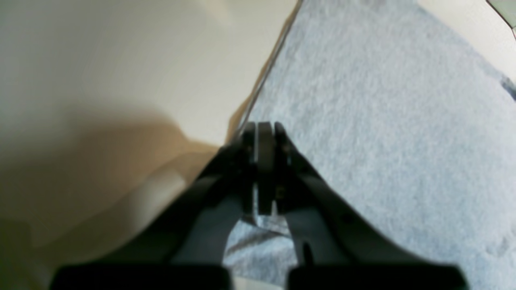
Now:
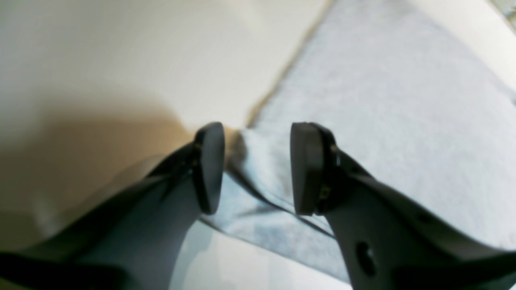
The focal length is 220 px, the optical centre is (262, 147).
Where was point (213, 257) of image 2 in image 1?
out of view
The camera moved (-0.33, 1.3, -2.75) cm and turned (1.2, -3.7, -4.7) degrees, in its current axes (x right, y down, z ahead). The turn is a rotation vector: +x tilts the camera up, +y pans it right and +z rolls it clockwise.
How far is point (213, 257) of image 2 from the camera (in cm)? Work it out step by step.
Match in image 1: out of view, so can't triangulate
Estimated depth ≈ 14.0 cm
